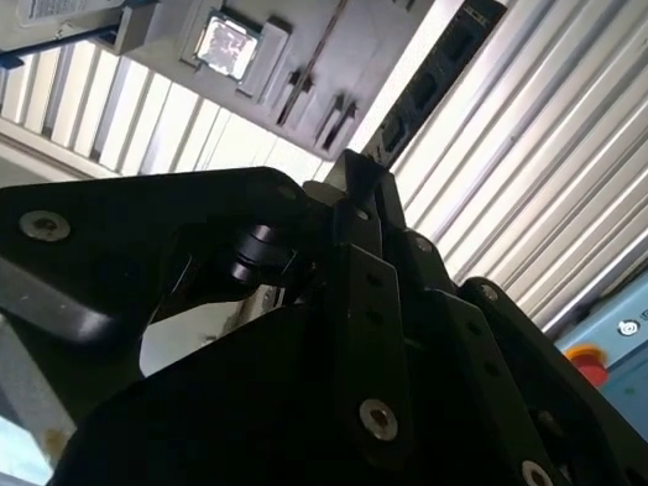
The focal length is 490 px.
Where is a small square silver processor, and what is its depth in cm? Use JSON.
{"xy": [228, 45], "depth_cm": 32.1}
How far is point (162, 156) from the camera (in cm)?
38.5
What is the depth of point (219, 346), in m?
0.073
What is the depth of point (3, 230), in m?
0.069
